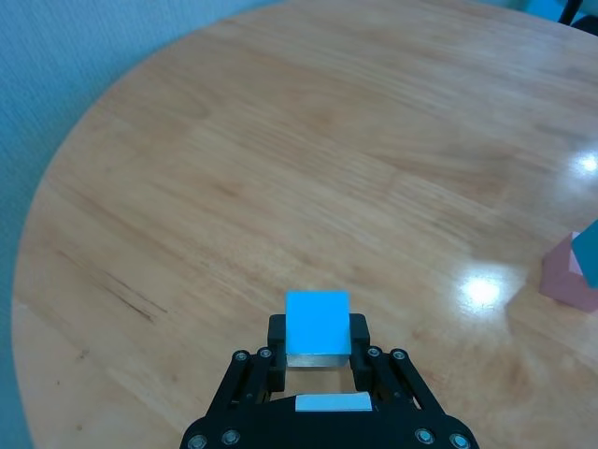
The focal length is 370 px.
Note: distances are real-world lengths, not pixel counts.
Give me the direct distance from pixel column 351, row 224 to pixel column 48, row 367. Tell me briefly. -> My estimate is 20.1cm.
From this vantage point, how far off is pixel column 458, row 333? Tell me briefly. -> I'd say 21.2cm.
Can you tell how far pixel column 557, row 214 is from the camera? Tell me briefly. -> It's about 26.1cm away.
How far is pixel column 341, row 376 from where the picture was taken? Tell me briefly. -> Roughly 19.8cm from the viewpoint.
